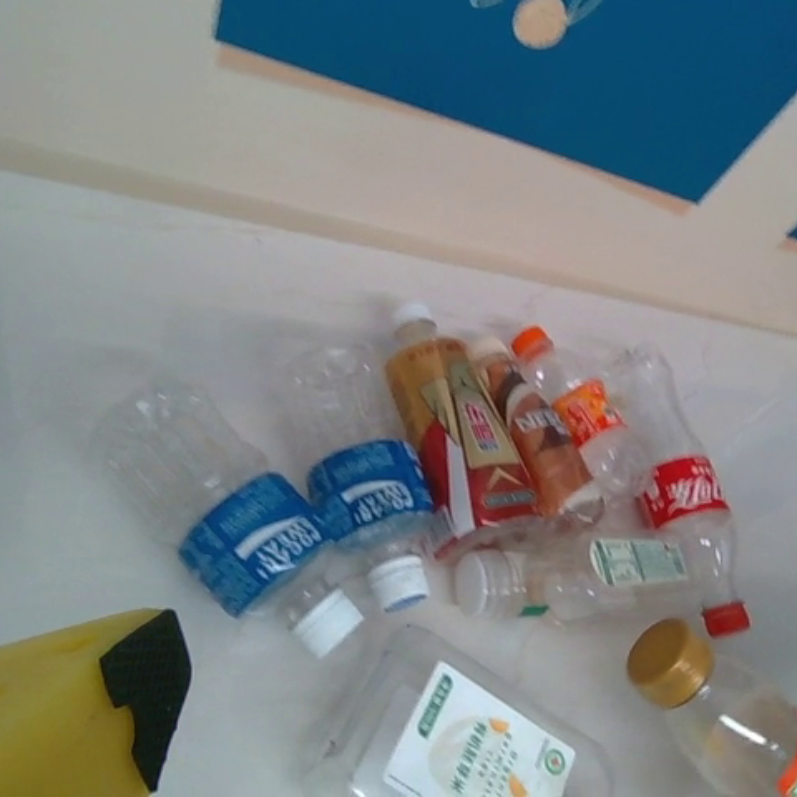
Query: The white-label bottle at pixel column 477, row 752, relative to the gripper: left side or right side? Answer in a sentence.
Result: To line up with the white-label bottle at pixel column 477, row 752, the gripper must shift left.
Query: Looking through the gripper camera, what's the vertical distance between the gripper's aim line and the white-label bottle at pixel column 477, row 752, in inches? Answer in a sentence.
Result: The vertical component of the white-label bottle at pixel column 477, row 752's offset from the gripper axis, in the wrist image, is 8.5 inches down.
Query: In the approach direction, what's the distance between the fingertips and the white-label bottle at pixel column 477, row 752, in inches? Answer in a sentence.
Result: The approach depth from the fingertips to the white-label bottle at pixel column 477, row 752 is about 5.4 inches.
